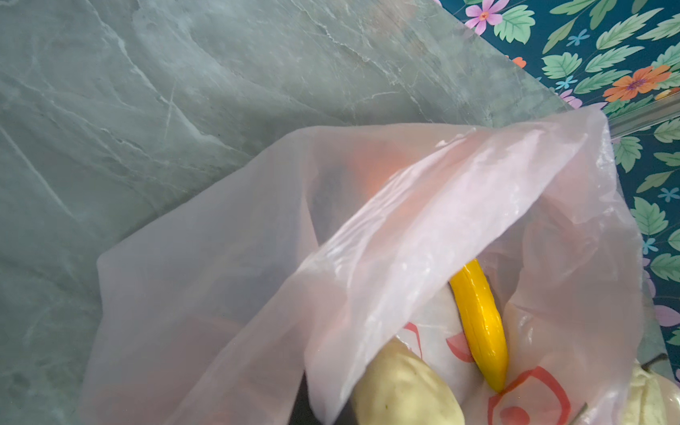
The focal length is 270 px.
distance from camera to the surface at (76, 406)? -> 11.2 centimeters
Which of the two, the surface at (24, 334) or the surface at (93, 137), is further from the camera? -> The surface at (93, 137)
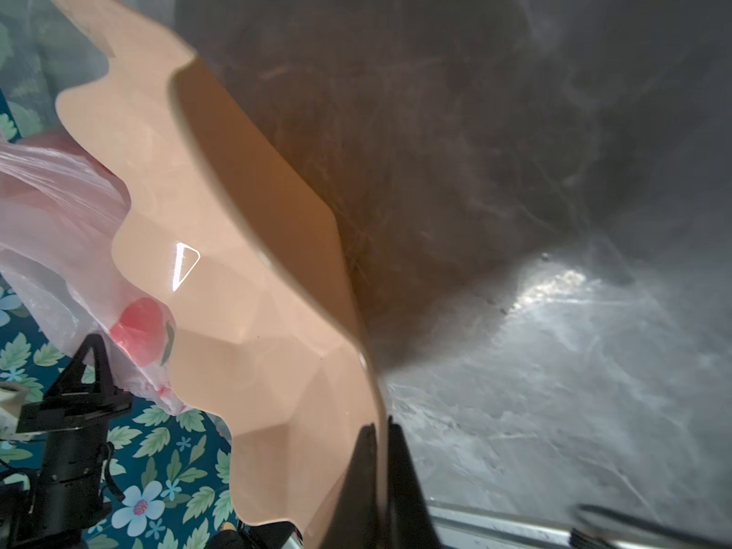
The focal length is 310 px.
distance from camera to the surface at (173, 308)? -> 21.8 centimeters
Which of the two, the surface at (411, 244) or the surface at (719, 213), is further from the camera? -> The surface at (411, 244)
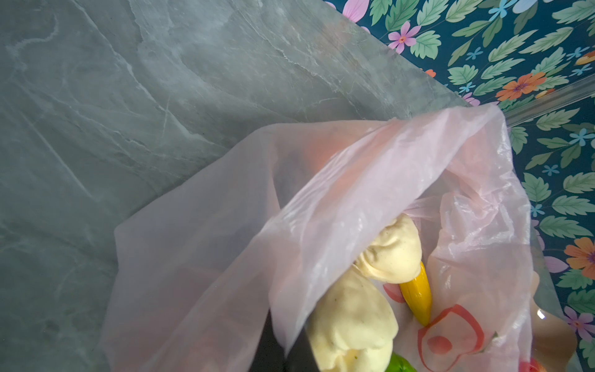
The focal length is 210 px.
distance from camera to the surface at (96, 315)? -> 12.2 centimeters
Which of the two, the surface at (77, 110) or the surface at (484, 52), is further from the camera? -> The surface at (484, 52)
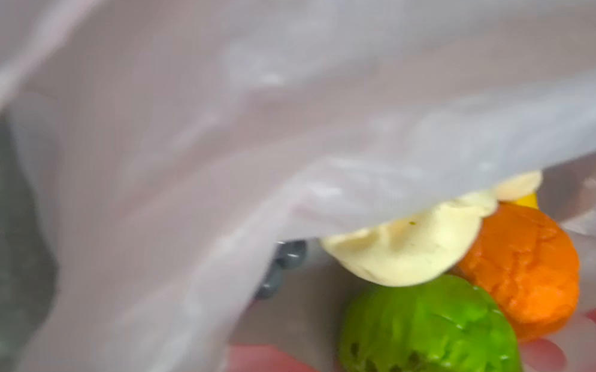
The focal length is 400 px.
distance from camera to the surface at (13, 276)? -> 12.1 centimeters
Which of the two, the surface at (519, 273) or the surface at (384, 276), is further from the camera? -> The surface at (519, 273)
